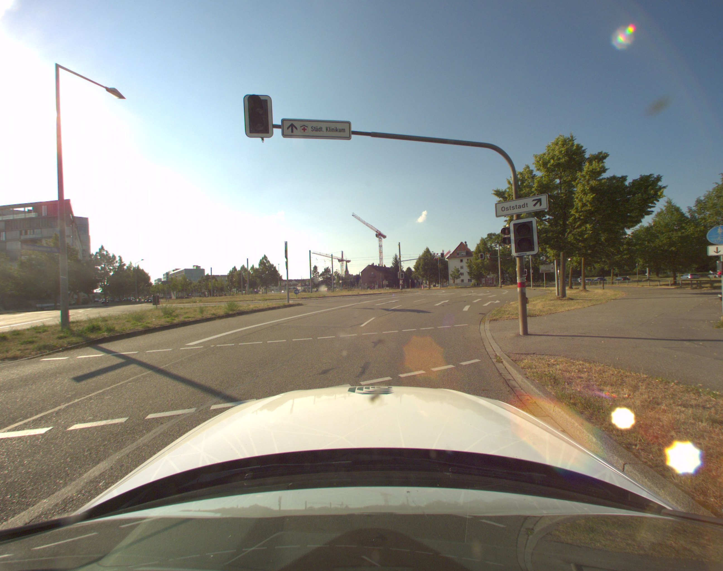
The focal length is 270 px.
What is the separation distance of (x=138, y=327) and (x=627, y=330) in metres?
15.3

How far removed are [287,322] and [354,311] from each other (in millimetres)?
4814

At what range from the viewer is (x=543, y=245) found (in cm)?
1597

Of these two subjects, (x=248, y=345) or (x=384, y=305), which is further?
(x=384, y=305)

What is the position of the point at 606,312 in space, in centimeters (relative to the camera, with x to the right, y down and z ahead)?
(941, 110, 1059)

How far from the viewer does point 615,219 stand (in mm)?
13628

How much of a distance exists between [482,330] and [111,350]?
10374 millimetres

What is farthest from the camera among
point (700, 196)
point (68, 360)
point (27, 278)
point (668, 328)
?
point (27, 278)

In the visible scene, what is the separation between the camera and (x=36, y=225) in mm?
75911

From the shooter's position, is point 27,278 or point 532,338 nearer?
point 532,338

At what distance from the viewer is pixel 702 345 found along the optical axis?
5.31 metres

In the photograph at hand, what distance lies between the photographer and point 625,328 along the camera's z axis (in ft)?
24.4

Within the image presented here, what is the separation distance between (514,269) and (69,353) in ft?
233

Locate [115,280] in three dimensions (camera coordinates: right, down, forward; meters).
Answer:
(-51.91, -0.81, 55.85)

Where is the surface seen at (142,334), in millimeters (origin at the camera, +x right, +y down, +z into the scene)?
(-7699, 1728, 9289)

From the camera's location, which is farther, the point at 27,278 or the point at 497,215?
the point at 27,278

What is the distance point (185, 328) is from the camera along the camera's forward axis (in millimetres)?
10633

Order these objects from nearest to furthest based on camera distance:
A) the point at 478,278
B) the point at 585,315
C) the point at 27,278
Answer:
the point at 585,315
the point at 27,278
the point at 478,278

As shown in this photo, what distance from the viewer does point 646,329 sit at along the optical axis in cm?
706

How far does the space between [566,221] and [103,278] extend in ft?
250

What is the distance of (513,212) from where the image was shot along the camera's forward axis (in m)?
7.46

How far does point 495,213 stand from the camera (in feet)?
25.3

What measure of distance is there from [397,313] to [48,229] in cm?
11066
